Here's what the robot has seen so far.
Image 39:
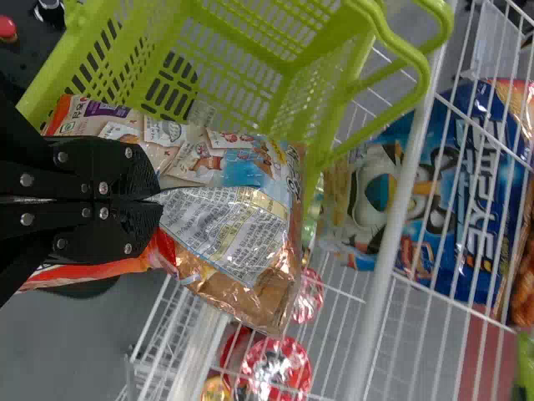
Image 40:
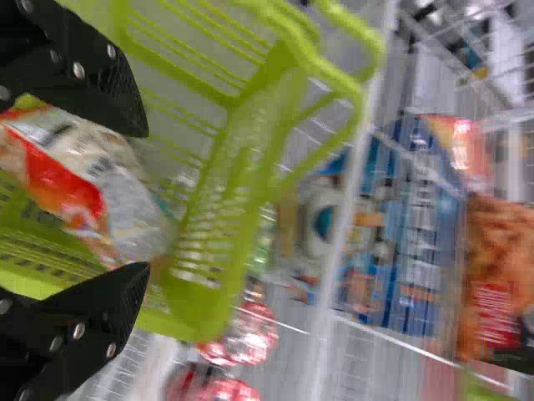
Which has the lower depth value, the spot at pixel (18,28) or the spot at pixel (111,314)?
The spot at pixel (18,28)
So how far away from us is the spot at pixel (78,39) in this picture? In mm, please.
116mm
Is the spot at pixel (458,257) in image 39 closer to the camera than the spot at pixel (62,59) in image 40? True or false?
False
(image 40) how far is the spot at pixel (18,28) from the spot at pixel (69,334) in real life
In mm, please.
98mm
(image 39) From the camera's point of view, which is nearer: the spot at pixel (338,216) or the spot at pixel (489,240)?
The spot at pixel (489,240)
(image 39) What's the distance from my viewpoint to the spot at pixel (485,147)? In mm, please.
385mm
